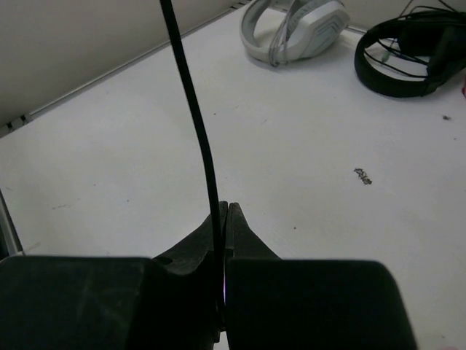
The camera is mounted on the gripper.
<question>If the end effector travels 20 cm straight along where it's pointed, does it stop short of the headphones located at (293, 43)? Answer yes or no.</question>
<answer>yes</answer>
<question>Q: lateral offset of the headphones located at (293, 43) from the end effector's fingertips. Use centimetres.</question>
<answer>right 10.0 cm</answer>
